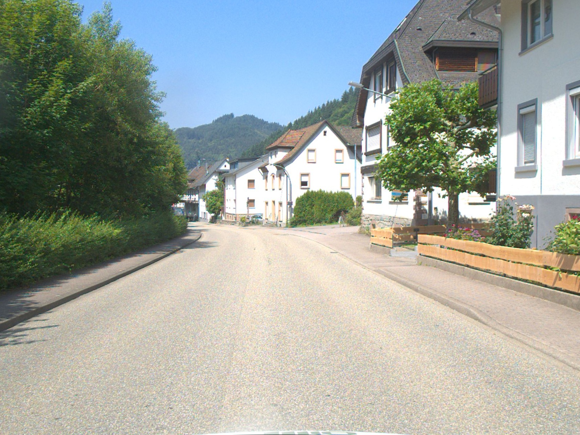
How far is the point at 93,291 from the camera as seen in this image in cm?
1298

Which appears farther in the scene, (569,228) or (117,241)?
(117,241)

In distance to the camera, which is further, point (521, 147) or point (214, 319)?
point (521, 147)

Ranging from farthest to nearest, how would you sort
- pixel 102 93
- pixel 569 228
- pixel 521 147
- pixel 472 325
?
pixel 102 93, pixel 521 147, pixel 569 228, pixel 472 325

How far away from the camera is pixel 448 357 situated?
6553 mm

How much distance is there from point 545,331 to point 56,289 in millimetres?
9409

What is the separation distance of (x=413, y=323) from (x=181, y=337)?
3.41 m

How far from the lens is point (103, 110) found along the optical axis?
81.4 ft

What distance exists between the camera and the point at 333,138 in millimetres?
69147

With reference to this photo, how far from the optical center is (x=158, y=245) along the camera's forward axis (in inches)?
1115

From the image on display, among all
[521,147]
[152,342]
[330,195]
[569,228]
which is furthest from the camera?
[330,195]

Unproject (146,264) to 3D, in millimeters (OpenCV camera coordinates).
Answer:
(-4724, 1481, 19148)

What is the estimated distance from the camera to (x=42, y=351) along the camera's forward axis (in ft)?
23.1

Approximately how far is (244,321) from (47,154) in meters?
13.4

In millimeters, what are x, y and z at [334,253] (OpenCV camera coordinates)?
(1846, 1426, 24684)

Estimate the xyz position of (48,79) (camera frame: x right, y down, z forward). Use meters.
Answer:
(-8.27, -4.48, 19.82)

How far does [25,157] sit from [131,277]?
6.88 m

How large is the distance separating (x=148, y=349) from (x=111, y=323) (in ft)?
6.21

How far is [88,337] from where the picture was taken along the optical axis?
7.73m

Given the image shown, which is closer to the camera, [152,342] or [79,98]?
[152,342]

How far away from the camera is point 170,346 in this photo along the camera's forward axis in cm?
705

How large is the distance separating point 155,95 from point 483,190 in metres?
15.6

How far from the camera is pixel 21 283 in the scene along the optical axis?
42.5 ft
